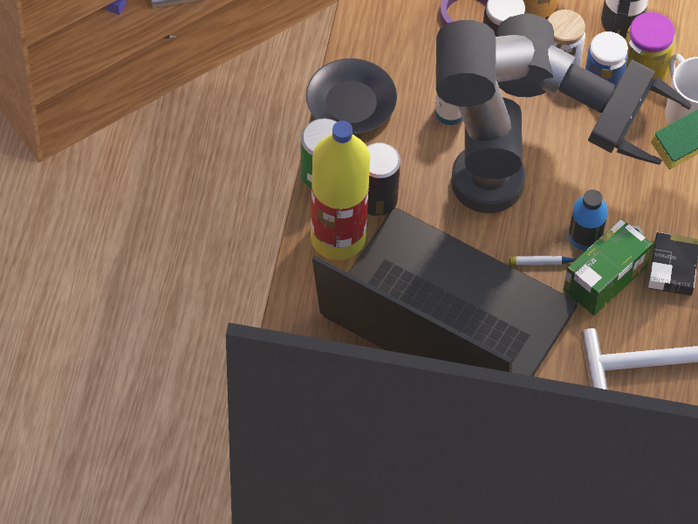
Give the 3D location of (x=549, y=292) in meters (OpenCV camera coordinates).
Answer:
(0.316, 0.047, 4.160)

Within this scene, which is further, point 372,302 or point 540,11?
point 540,11

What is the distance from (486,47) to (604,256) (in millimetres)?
403

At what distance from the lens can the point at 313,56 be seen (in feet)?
18.191

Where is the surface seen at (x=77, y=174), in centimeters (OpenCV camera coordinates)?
(-55.4, -17.9, 538.1)

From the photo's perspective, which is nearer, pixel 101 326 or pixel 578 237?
pixel 578 237

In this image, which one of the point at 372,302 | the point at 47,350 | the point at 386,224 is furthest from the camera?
the point at 47,350

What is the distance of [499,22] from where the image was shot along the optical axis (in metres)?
4.295

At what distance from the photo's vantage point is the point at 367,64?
4.364 meters

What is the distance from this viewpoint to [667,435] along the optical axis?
3.776 metres

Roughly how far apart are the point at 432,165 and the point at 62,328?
1.182 metres

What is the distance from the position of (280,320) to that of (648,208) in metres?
0.630

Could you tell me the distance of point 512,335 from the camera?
4117mm

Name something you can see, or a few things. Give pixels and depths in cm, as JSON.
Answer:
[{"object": "box", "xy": [607, 266], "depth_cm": 411.6}, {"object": "marker", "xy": [539, 260], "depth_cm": 418.7}]

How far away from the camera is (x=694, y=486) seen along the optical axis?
3.896 meters

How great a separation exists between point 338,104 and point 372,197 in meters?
0.227

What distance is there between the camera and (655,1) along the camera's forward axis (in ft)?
14.663

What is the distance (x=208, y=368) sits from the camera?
16.927 feet
